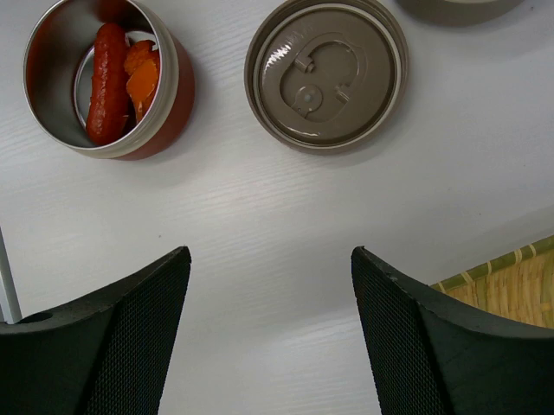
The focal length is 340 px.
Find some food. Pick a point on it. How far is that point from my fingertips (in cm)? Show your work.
Where the fingertips would meet: at (268, 256), depth ≈ 14.9 cm
Food: at (108, 116), depth ≈ 25.3 cm
Ahead = object depth − fingertip depth = 25.3 − 14.9 = 10.4 cm
Right of the fingertips ≈ -12.3 cm
Down from the fingertips ≈ -9.1 cm
Distance = √(ahead² + right² + down²) = √(10.4² + (-12.3)² + (-9.1)²) = 18.5 cm
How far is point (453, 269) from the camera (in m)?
0.24
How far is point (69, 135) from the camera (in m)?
0.25
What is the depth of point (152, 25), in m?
0.22
